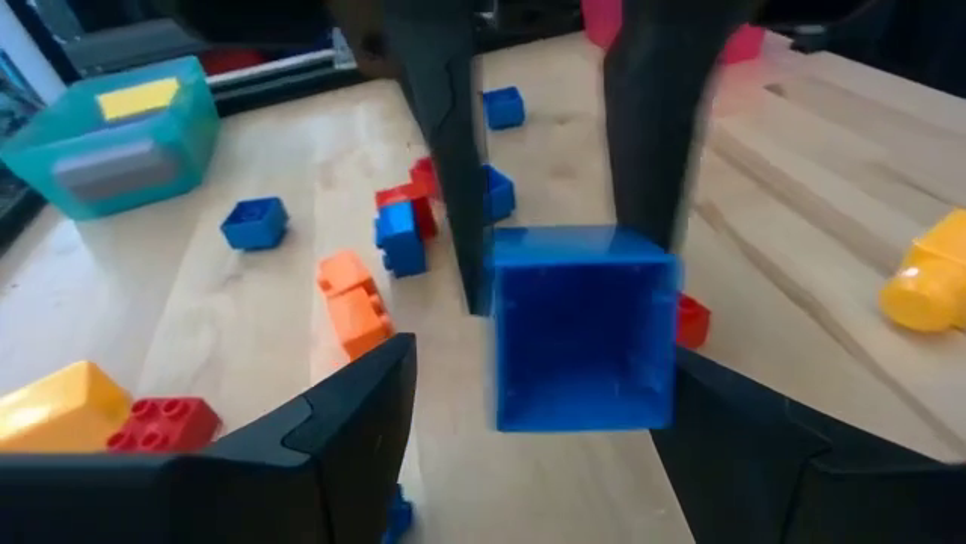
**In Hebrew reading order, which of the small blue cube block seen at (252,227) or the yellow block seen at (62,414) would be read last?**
The yellow block.

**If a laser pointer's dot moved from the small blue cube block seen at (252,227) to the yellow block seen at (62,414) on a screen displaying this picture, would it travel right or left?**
Left.

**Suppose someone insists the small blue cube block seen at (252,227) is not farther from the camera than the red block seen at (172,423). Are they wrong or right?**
Wrong.

